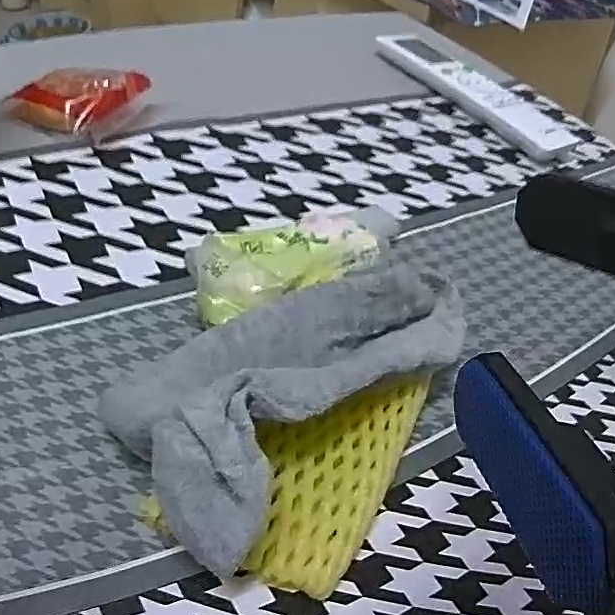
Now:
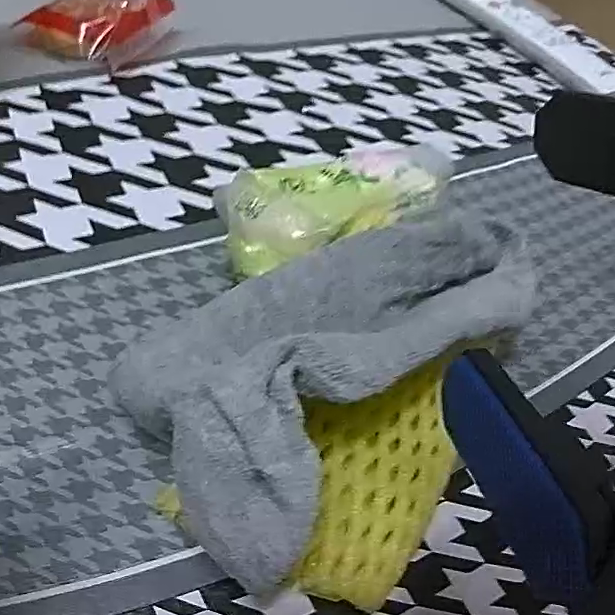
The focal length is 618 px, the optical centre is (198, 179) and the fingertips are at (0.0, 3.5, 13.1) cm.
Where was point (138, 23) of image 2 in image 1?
[118, 100]
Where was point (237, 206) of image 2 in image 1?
[204, 265]
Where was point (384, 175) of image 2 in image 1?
[332, 236]
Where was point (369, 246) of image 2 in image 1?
[316, 296]
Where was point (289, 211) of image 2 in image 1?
[248, 269]
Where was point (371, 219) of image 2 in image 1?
[319, 274]
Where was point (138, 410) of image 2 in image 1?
[124, 434]
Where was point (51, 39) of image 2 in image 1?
[40, 114]
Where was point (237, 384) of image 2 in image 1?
[203, 407]
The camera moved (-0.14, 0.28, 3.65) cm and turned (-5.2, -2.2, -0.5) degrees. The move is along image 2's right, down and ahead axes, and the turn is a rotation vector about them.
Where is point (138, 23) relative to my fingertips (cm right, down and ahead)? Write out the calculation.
Same point in image 1: (118, 100)
Lens distortion: too large to triangulate
Estimated depth: about 31.4 cm
Right of the camera: about -3.1 cm
Down from the camera: about -8.2 cm
Offset = (right, down, depth) - fingertips = (-3.1, -8.2, 31.4) - (0.0, 3.5, 13.1) = (-3.1, -11.7, 18.3) cm
Between the fingers? no
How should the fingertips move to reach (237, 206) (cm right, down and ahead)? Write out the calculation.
Same point in image 1: (204, 265)
Lens distortion: small
Corrected for the turn = (204, 265) rotated by (5.2, 2.2, 0.5) degrees = (227, 209)
Disparity in x = 227 - 237 = -10 px
Pixels from centre = 227 - 198 = 29 px
Depth = (focal length * move right - pixels from centre * move ahead) / disparity = (618 * (-0.14) - 29 * 3.65) / (-10) = (-86.52 - 105.85) / (-10) = -192.37 / (-10) = 19.2 cm
Right of the camera = (x - centre x) * depth / focal length = (237 - 198) * 19.2 / 618 = 1.2 cm
Down from the camera = (y - centre y) * depth / focal length = (206 - 179) * 19.2 / 618 = 0.8 cm
Offset = (right, down, depth) - fingertips = (1.2, 0.8, 19.2) - (0.0, 3.5, 13.1) = (1.2, -2.7, 6.1) cm
Between the fingers? no
